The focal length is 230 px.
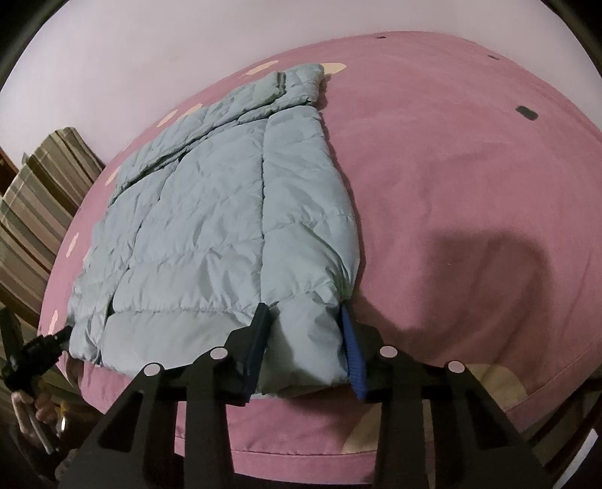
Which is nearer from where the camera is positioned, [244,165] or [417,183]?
[417,183]

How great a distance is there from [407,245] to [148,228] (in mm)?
238

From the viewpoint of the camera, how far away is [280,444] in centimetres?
8.9

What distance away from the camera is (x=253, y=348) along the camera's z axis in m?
0.082

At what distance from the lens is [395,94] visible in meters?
0.226

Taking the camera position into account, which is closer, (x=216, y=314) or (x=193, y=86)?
(x=216, y=314)

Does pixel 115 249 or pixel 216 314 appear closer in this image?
pixel 216 314

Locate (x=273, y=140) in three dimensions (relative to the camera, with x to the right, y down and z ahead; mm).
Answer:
(-32, -112, 205)

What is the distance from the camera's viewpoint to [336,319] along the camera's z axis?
4.12 inches

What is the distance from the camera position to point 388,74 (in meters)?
0.266

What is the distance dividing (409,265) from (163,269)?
173 mm

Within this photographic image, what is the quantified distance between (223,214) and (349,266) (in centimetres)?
10.6

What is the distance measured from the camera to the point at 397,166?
160 mm

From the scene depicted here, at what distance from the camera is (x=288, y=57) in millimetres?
487

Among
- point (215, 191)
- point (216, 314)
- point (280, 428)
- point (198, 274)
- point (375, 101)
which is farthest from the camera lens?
point (375, 101)

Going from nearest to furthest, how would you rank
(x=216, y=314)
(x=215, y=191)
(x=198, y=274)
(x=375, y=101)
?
(x=216, y=314)
(x=198, y=274)
(x=215, y=191)
(x=375, y=101)

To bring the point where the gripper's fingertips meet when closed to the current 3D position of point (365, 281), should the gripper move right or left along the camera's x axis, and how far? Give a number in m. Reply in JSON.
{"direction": "right", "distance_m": 0.032}

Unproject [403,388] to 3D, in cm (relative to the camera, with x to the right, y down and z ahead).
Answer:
(3.0, 4.2, 5.7)

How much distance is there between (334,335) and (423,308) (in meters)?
0.048

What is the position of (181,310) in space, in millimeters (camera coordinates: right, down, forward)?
(-80, 37, 129)

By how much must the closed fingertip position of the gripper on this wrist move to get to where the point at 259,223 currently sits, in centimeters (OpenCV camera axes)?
(-3.3, -5.7, 2.4)

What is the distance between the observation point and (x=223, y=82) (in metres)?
0.565

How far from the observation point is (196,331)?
0.116m

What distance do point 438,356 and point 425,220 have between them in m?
0.081

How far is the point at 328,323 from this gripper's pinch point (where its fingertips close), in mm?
31

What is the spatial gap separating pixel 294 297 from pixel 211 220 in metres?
0.102

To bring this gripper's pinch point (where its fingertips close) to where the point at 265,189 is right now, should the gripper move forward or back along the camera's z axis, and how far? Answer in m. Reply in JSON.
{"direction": "forward", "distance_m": 0.040}
